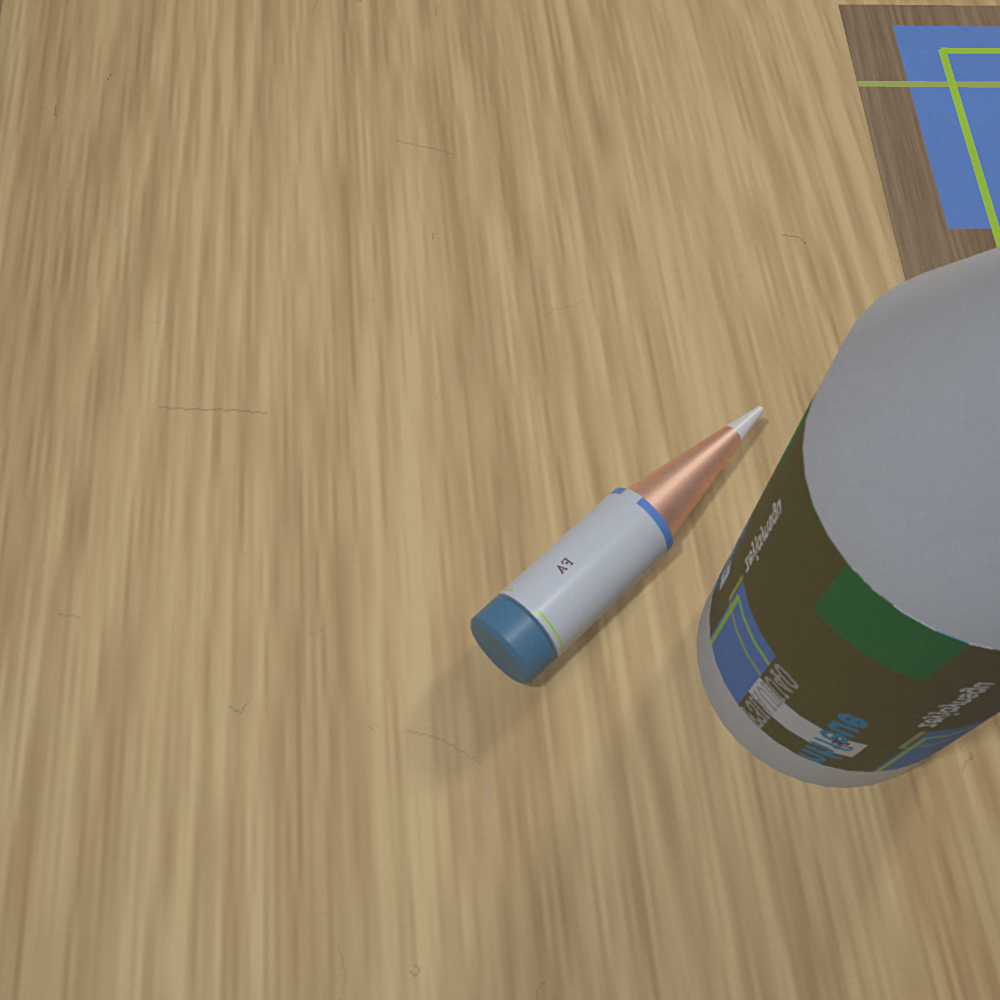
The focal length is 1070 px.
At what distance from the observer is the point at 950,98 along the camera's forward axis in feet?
1.065

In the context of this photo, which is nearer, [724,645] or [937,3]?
[724,645]

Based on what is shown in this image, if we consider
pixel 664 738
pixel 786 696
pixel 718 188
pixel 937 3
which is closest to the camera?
pixel 786 696

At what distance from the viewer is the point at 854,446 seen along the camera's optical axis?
0.483ft

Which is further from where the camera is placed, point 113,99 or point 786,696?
point 113,99

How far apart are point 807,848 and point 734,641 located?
0.163 feet

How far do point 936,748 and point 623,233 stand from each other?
0.160 m

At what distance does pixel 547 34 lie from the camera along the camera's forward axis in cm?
33.3

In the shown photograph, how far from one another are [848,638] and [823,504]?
2.5 centimetres

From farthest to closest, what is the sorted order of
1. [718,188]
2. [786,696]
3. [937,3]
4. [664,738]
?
1. [937,3]
2. [718,188]
3. [664,738]
4. [786,696]

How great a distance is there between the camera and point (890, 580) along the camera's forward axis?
0.151m

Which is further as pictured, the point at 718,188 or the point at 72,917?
the point at 718,188

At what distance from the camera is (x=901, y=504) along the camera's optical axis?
0.142 m

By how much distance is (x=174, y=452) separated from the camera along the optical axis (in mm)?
262

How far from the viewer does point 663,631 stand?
24.4cm

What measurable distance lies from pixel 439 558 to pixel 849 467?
0.122 meters

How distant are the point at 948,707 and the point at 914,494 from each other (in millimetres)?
53

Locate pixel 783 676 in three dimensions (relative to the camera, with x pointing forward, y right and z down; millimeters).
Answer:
(196, 52, 32)

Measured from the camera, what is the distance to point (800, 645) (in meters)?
0.184

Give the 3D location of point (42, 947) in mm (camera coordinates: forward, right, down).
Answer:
(210, -90, 88)

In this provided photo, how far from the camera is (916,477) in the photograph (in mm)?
140

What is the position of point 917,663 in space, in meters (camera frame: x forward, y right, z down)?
(0.163, 0.063, 0.025)

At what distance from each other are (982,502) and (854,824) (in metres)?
0.114
